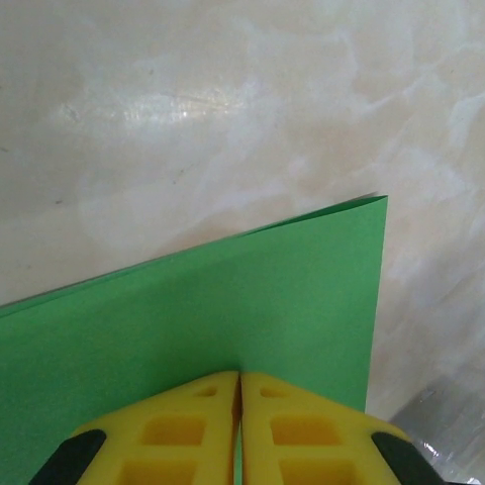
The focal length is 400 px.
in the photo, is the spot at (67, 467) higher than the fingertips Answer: No.
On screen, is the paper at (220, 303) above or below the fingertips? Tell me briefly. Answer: In the picture, the paper at (220, 303) is above the fingertips.
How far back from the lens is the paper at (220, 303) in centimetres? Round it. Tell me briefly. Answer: Relative to the camera, the paper at (220, 303) sits at a depth of 8 cm.
